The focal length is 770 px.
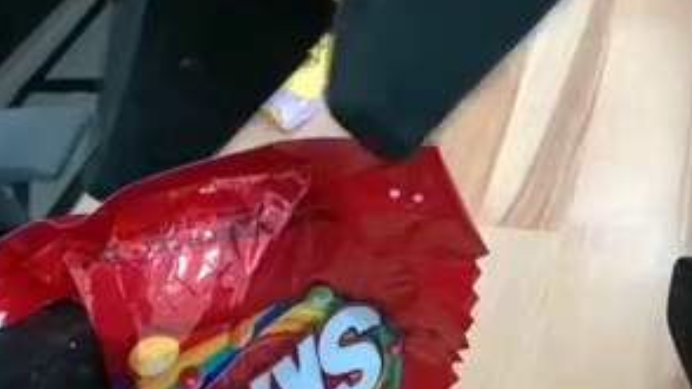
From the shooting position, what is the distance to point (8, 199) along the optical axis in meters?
0.550

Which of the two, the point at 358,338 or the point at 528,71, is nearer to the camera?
the point at 358,338

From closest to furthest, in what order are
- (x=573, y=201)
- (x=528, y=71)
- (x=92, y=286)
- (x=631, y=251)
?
(x=92, y=286) < (x=631, y=251) < (x=573, y=201) < (x=528, y=71)

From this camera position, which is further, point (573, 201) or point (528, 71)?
point (528, 71)

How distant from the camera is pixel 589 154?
38.2 cm

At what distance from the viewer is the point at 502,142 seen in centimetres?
41.0

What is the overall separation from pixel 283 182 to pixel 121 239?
2.1 centimetres

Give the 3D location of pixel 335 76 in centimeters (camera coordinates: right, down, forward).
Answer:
(-0.1, -1.2, 7.8)

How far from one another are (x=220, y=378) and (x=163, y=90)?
51 millimetres

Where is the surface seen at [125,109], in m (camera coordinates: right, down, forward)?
(-0.033, -0.013, 0.118)

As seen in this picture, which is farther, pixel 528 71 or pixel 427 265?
pixel 528 71

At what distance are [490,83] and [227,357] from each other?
0.373m

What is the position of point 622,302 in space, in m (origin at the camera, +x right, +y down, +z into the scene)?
(0.117, 0.046, 0.323)

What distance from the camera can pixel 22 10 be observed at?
2141 millimetres

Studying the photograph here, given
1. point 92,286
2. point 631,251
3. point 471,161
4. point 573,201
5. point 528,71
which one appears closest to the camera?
point 92,286

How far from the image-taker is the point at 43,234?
95 millimetres

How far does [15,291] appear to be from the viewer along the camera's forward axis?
3.73 inches

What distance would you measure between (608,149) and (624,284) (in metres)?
0.080

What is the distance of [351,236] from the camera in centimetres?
10.0

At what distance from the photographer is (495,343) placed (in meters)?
0.332

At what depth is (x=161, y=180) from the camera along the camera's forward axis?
0.322 feet

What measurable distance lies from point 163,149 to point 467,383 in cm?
23.6

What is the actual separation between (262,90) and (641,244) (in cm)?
24.7
